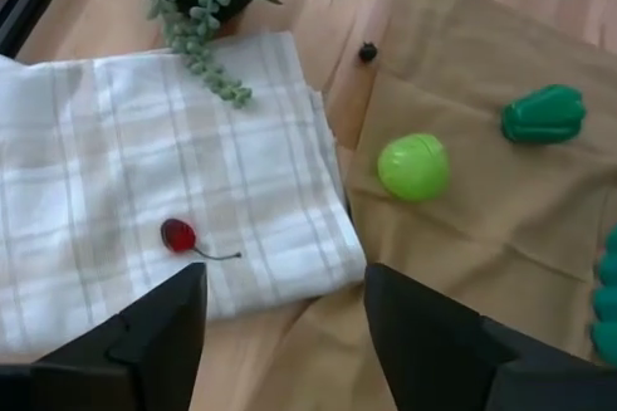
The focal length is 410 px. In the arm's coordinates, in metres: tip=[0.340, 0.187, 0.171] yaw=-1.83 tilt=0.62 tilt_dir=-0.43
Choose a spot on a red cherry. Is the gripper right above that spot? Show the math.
Red cherry: at (180, 235)
Spot straight below the gripper: (243, 307)
Offset right in the picture ≈ -0.042 m
Offset up in the picture ≈ 0.044 m
Picture right, in the arm's axes = (cos(yaw), sin(yaw)) = (cos(-1.83), sin(-1.83)) = (-0.256, -0.967)
Picture up, in the arm's axes = (-sin(yaw), cos(yaw)) = (0.967, -0.256)
Move = offset right × picture right + offset up × picture up = -0.042 × (-0.256, -0.967) + 0.044 × (0.967, -0.256) = (0.053, 0.029) m
Goal = tip + move = (0.340, 0.187) + (0.053, 0.029) = (0.393, 0.216) m
Length of the move = √(0.053² + 0.029²) = 0.060 m
Lined up (within 0.02 m)? 0.060 ≥ 0.02, so no
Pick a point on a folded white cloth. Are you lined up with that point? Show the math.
Folded white cloth: at (141, 172)
Spot straight below the gripper: (243, 307)
Offset right in the picture ≈ -0.070 m
Offset up in the picture ≈ 0.088 m
Picture right, in the arm's axes = (cos(yaw), sin(yaw)) = (cos(-1.83), sin(-1.83)) = (-0.256, -0.967)
Picture up, in the arm's axes = (-sin(yaw), cos(yaw)) = (0.967, -0.256)
Move = offset right × picture right + offset up × picture up = -0.070 × (-0.256, -0.967) + 0.088 × (0.967, -0.256) = (0.103, 0.045) m
Goal = tip + move = (0.340, 0.187) + (0.103, 0.045) = (0.443, 0.232) m
Length of the move = √(0.103² + 0.045²) = 0.112 m
Lined up (within 0.02 m)? 0.112 ≥ 0.02, so no
